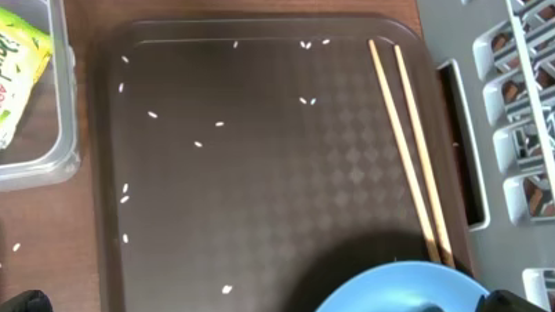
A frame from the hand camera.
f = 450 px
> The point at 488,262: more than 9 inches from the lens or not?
Yes
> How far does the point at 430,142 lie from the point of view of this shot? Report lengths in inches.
15.9 inches
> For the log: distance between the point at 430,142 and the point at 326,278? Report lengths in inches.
6.0 inches
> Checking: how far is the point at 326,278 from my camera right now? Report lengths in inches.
14.2 inches
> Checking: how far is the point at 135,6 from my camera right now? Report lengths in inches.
14.7 inches
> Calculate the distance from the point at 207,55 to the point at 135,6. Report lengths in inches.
2.9 inches
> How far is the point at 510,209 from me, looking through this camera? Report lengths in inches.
13.9 inches
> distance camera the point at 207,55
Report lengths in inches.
14.8 inches
